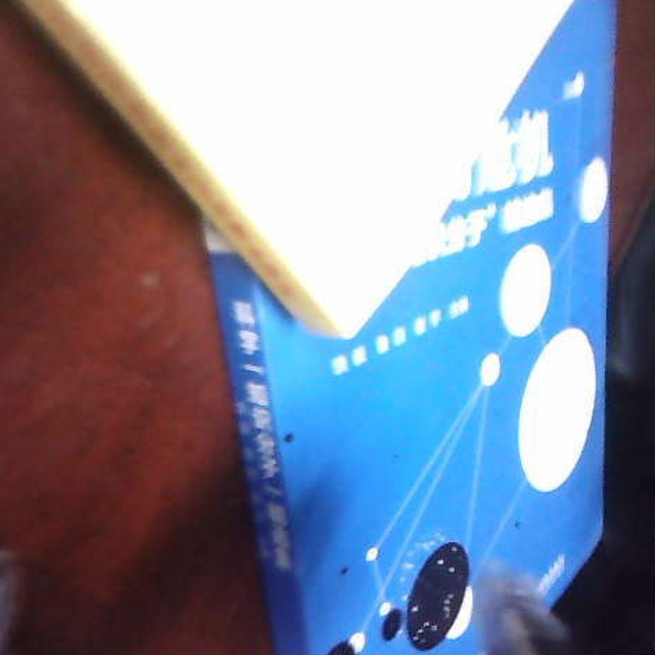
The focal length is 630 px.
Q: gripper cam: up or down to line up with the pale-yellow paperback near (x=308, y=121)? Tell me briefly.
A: Up, in the camera frame.
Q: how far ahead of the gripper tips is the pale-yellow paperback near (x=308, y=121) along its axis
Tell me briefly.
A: Roughly 4 cm.
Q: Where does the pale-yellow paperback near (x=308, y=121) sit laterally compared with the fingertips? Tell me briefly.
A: It comes to 1 cm to the right.
